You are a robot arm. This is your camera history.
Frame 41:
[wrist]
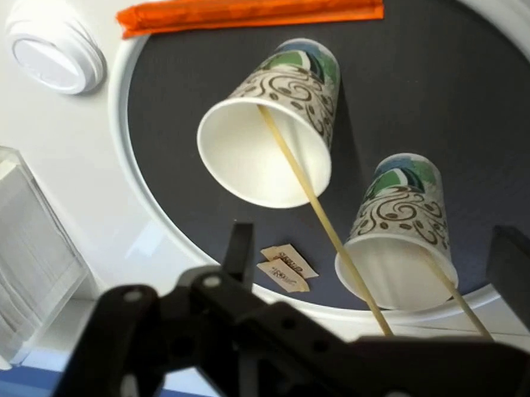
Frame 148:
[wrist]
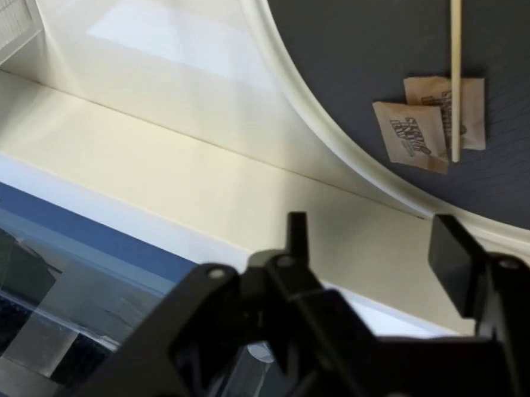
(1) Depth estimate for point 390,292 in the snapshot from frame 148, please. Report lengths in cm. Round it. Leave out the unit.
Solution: 40
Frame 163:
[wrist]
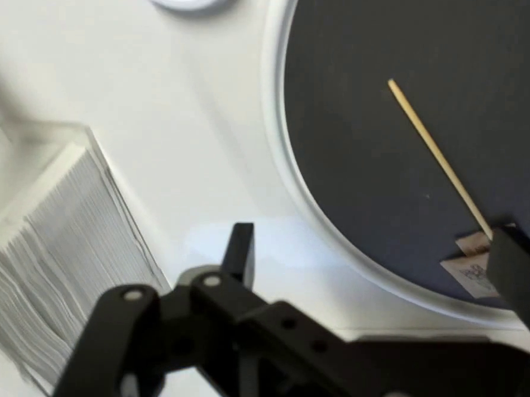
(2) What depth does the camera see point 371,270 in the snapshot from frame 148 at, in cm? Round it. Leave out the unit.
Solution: 41
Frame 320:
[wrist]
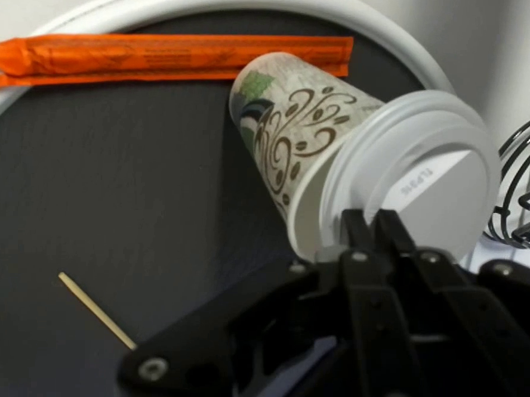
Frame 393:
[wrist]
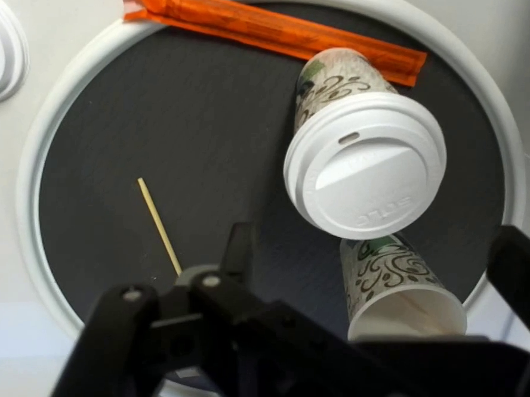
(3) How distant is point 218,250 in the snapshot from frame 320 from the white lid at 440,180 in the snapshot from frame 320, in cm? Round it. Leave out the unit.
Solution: 21
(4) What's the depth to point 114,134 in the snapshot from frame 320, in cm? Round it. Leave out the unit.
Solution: 27
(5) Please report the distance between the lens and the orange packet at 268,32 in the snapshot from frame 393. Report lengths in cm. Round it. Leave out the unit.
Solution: 30
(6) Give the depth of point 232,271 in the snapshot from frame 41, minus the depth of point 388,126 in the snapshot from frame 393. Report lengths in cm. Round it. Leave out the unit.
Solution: -9
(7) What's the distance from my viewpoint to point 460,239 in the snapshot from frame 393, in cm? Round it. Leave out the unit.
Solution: 41
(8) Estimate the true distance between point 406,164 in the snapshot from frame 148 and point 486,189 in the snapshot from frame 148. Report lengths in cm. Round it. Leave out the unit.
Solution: 6
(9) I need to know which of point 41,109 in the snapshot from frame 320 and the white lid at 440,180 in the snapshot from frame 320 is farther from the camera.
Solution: point 41,109 in the snapshot from frame 320
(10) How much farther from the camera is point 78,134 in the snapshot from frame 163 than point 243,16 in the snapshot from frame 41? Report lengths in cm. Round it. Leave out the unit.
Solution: 9
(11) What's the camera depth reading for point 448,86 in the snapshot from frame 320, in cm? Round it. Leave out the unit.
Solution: 32
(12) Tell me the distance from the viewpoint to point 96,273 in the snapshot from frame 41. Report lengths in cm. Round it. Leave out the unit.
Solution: 76
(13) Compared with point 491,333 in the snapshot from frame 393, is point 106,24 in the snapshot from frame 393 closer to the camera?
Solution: Yes
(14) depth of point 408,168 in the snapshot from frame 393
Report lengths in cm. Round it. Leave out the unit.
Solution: 23
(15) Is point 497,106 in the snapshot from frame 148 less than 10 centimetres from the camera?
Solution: No
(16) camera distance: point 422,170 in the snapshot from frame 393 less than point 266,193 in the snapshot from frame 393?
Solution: Yes
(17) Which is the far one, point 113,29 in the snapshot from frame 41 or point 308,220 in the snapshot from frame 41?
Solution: point 308,220 in the snapshot from frame 41
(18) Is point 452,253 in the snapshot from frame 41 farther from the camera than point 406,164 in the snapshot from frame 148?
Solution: Yes
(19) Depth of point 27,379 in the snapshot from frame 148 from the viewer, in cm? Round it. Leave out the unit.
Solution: 96
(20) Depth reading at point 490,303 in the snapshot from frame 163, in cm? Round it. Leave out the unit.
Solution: 41
